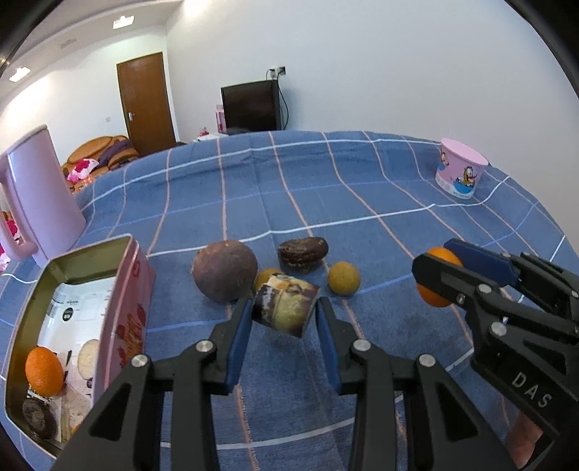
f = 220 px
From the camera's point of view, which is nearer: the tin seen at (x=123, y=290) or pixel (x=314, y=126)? the tin seen at (x=123, y=290)
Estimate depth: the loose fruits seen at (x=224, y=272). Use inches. roughly 5.7 in
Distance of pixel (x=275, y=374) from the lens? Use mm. roughly 124 mm
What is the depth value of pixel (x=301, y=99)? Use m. roughly 1.274 m
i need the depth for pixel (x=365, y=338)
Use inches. roughly 5.4 in
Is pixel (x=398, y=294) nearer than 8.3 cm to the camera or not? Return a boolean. false
